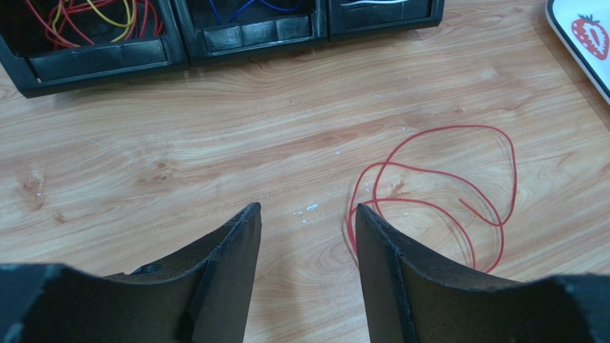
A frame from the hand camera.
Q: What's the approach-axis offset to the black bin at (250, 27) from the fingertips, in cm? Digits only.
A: 17.3
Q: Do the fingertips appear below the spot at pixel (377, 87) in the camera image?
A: yes
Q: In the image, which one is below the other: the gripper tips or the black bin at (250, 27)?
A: the gripper tips
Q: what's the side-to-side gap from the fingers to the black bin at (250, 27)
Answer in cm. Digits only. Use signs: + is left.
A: +4.9
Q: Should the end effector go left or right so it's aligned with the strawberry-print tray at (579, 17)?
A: right
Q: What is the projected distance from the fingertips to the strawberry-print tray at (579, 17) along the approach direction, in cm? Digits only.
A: 30.1
